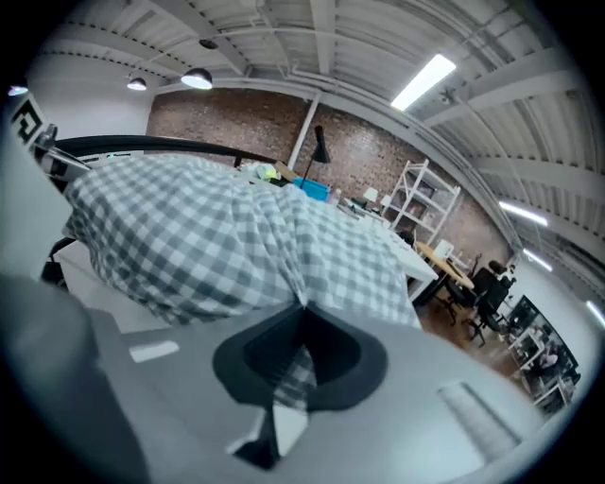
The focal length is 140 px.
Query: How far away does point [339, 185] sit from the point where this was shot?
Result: 2.77 meters
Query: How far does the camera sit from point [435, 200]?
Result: 2.48 meters
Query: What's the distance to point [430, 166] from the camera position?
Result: 2.26 meters
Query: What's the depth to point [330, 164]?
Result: 2.65 meters
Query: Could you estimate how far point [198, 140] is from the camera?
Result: 2.76 meters
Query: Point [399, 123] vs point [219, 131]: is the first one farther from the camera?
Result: No
